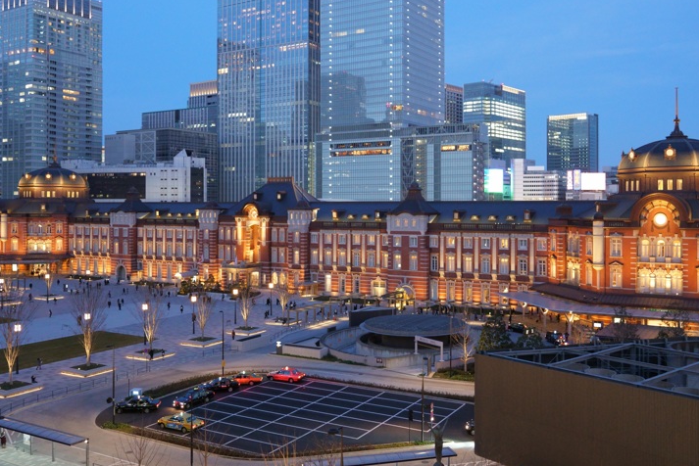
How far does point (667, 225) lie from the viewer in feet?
225

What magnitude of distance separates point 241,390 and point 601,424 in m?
33.7

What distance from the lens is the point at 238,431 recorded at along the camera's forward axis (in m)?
43.8

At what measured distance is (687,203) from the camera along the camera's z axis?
224 feet

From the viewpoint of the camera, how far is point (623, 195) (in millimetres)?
77602

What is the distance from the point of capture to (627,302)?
67.8 metres

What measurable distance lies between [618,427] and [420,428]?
67.9 feet

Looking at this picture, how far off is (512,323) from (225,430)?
127ft

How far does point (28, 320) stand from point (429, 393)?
51.1m

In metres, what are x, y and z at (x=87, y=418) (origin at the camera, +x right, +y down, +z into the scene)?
(-17.00, 12.07, 46.37)

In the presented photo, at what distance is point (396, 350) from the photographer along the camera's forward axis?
6067cm

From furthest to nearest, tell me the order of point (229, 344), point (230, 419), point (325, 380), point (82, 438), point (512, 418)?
point (229, 344), point (325, 380), point (230, 419), point (82, 438), point (512, 418)

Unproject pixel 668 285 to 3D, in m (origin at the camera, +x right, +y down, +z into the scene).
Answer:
(32.87, 5.44, 68.96)

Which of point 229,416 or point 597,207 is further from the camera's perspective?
point 597,207

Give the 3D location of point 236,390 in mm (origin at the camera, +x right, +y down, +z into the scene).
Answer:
(-8472, 11887, 53085)

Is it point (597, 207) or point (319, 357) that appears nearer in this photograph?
point (319, 357)

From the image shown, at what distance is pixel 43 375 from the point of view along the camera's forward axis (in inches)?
2248

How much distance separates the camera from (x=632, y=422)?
23717 mm

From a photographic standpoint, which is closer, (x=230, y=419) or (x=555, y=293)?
(x=230, y=419)

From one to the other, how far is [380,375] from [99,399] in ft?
69.3

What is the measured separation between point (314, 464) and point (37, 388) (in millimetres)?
29074

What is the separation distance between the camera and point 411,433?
139 feet

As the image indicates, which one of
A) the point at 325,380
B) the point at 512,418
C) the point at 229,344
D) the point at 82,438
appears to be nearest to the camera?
the point at 512,418
